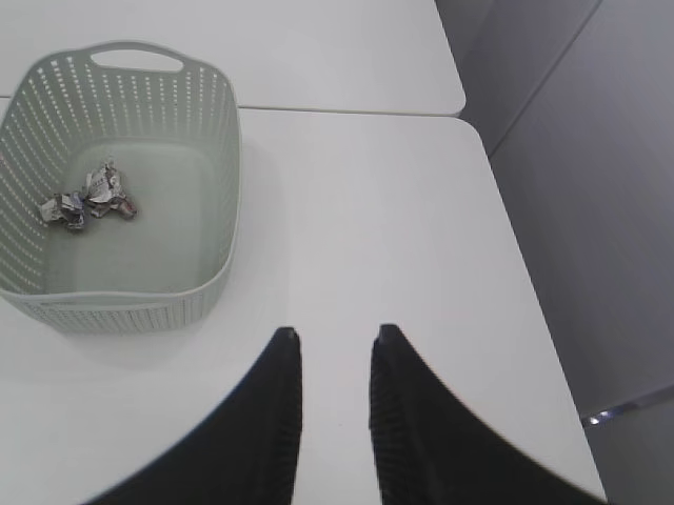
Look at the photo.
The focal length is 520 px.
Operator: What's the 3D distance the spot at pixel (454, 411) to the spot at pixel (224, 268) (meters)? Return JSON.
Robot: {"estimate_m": 0.261}
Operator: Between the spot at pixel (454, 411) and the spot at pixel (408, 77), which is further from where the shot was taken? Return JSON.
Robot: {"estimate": "spot at pixel (408, 77)"}
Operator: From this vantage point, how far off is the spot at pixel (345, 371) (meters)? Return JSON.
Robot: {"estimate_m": 0.401}
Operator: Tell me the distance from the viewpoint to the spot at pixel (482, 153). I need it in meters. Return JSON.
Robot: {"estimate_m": 0.559}
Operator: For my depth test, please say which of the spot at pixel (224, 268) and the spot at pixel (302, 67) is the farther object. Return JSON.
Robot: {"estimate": "spot at pixel (302, 67)"}
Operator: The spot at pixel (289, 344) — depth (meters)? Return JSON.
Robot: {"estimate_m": 0.105}
